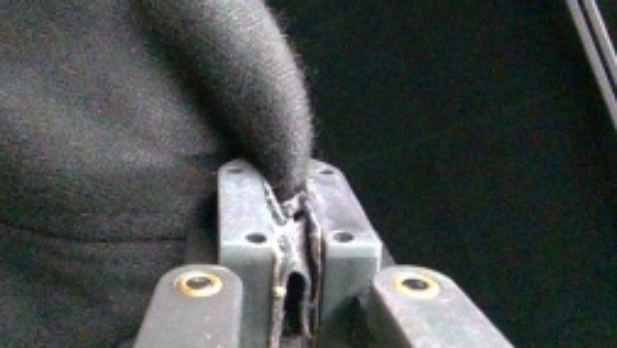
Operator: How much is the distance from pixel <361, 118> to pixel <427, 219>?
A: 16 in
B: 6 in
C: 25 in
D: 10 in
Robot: D
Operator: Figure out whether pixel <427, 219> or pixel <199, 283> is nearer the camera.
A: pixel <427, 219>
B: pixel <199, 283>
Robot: B
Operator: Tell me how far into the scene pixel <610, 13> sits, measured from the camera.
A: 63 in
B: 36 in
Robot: B
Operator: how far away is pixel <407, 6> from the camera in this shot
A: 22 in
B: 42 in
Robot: B
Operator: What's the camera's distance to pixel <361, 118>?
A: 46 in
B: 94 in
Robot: A
